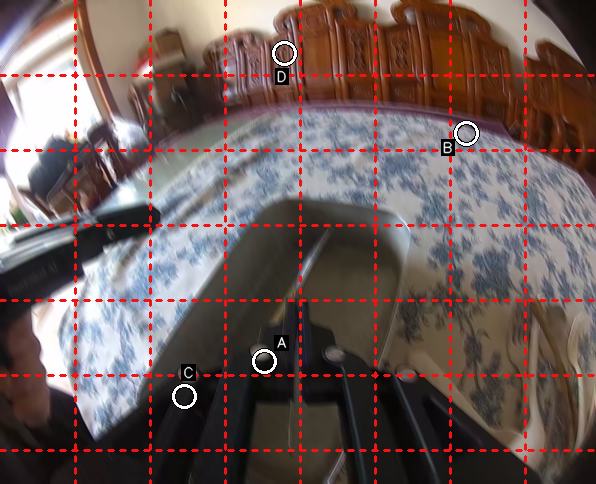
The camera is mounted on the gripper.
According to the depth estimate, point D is 100 centimetres from the camera.
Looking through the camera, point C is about 5 centimetres away.
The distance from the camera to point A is 7 centimetres.
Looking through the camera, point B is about 35 centimetres away.
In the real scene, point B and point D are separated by 123 centimetres, point to point.
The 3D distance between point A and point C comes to 3 centimetres.
